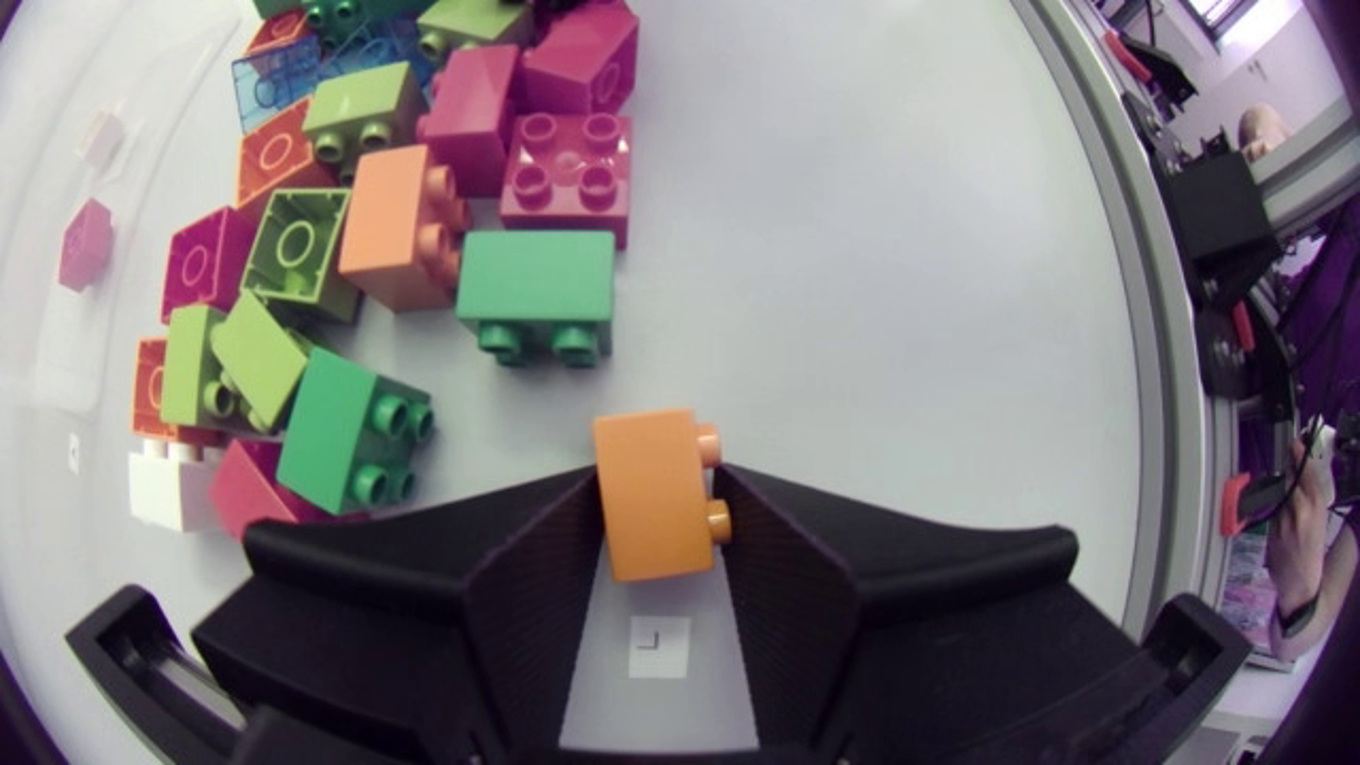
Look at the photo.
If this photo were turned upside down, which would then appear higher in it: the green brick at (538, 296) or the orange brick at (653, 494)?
The orange brick.

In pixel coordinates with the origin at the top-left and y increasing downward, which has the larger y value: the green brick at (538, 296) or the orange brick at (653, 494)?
The orange brick.

